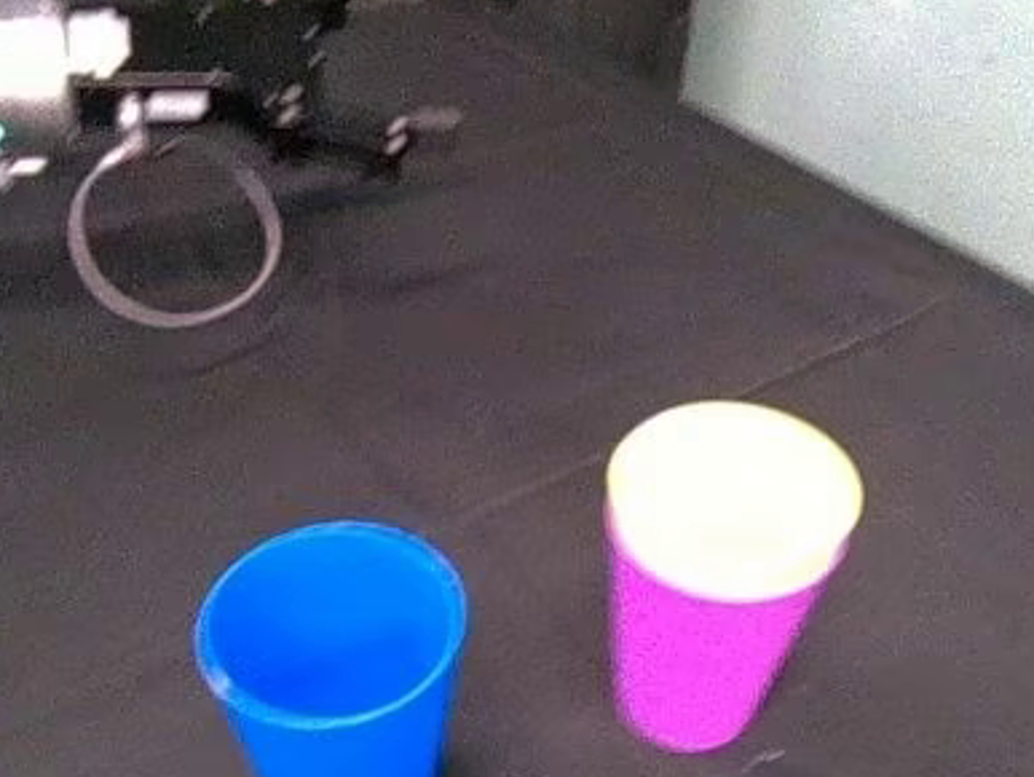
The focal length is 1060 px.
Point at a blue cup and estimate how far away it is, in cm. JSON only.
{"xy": [328, 639], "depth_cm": 29.9}
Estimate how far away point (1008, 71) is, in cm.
78.3
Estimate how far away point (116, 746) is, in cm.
32.5
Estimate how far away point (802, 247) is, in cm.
55.9
